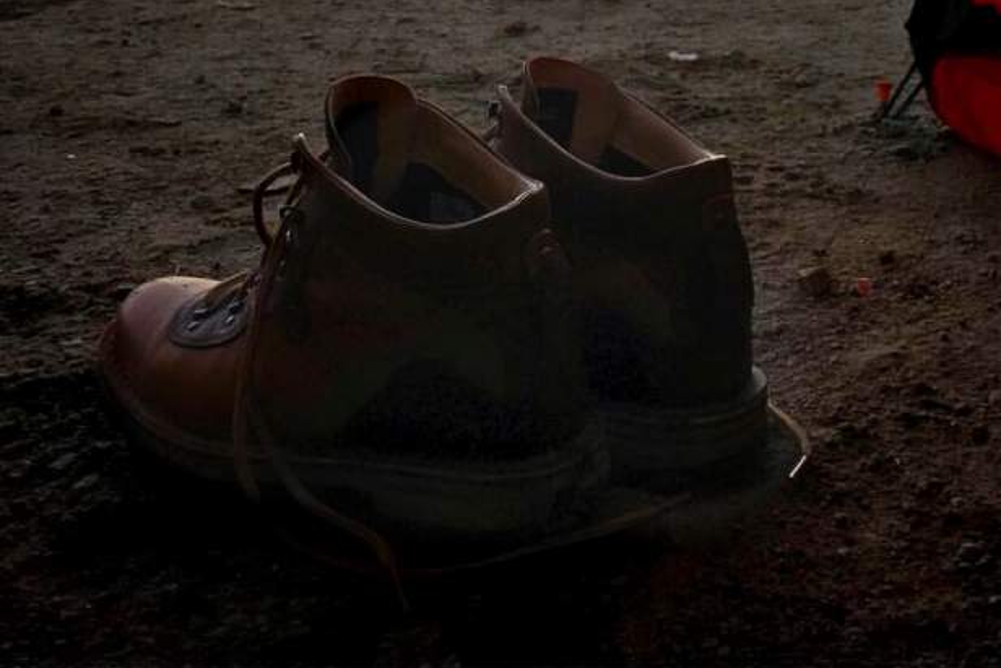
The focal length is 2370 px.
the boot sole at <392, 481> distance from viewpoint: 122 centimeters
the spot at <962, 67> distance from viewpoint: 187 centimeters
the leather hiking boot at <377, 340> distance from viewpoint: 122 centimeters
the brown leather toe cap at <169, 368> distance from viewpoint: 131 centimeters
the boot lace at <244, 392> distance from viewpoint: 124 centimeters
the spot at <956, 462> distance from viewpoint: 134 centimeters
